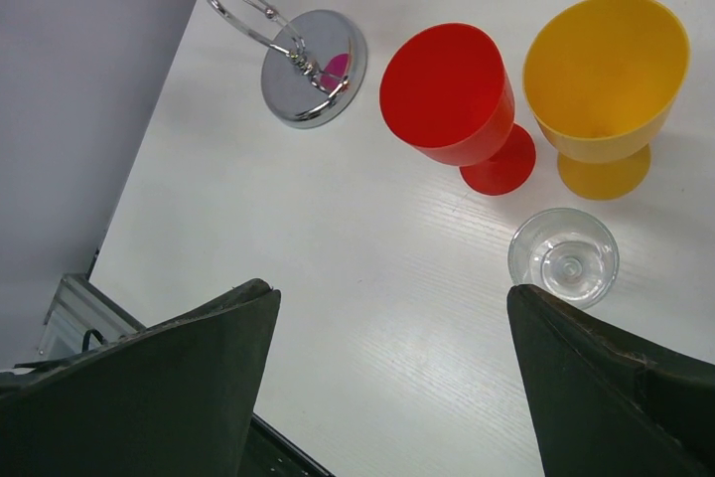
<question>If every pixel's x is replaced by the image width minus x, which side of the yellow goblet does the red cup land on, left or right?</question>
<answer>right</answer>
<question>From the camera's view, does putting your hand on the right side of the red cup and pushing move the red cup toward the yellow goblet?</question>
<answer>no</answer>
